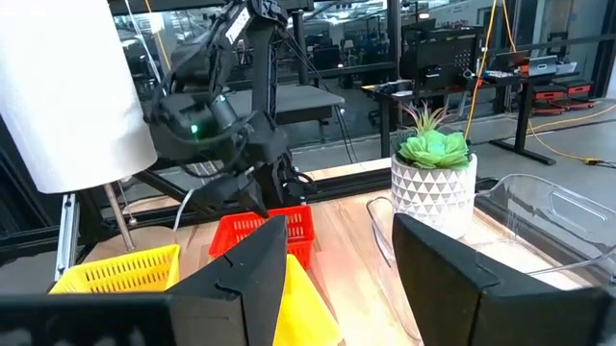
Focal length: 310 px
Q: Which is farther away in this picture, the spot at (181, 110) or the spot at (234, 58)?
A: spot at (234, 58)
Q: Compute the depth of the spot at (34, 240) in camera coordinates. Answer in cm. Digits only.
A: 64.5
Q: checking depth order, the spot at (60, 61) or the spot at (592, 161) nearer the camera?
A: spot at (60, 61)
Q: The spot at (60, 61) from the spot at (527, 54), distance? Answer in cm. Digits only.
A: 330.2
